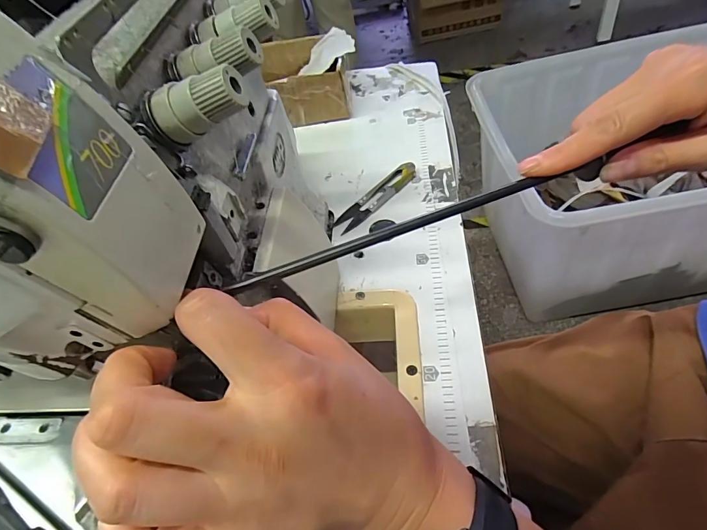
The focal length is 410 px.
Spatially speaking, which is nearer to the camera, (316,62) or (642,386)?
(642,386)

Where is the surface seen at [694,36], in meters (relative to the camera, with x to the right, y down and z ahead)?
(0.777, -0.520, 0.907)

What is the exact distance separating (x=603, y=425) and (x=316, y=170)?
36.5cm

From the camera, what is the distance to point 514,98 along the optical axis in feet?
3.38

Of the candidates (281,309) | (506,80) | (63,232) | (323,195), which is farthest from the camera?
(506,80)

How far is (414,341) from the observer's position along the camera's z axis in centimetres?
29.3

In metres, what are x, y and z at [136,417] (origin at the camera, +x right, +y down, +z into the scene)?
(-0.057, 0.041, 0.112)

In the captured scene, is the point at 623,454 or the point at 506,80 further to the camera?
the point at 506,80

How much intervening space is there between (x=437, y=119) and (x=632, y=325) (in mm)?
301

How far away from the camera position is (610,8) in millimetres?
1716

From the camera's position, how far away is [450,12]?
1.93 meters

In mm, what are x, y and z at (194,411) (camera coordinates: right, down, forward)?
(-46, 43, 123)

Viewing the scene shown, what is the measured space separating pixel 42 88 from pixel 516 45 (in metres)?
2.16

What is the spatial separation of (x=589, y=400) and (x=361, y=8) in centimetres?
265.9

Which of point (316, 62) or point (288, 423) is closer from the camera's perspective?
point (288, 423)

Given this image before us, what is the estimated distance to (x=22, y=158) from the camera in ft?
0.33

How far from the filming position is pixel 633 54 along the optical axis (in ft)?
3.19

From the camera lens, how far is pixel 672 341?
15.33 inches

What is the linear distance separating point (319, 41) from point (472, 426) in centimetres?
45.5

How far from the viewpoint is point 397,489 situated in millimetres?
157

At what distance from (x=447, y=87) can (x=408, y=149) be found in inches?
61.56

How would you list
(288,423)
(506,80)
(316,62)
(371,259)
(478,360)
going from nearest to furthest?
1. (288,423)
2. (478,360)
3. (371,259)
4. (316,62)
5. (506,80)

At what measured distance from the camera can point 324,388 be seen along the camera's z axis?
14.1 centimetres
